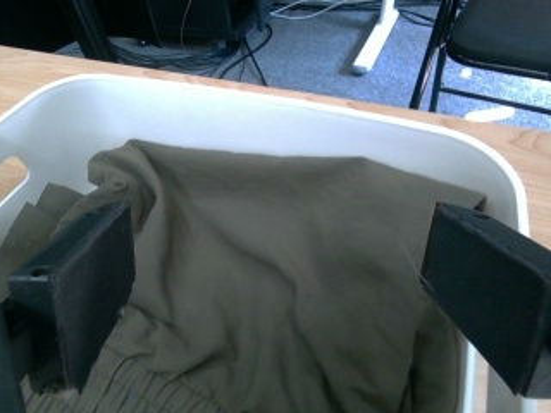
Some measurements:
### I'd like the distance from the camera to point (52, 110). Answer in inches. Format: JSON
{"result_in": 9.1}

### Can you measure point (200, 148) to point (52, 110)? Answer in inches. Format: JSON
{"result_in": 4.0}

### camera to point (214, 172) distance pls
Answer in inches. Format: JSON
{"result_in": 9.3}

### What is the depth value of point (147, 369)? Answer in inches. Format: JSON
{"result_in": 6.7}

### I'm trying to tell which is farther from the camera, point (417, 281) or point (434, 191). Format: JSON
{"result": "point (434, 191)"}

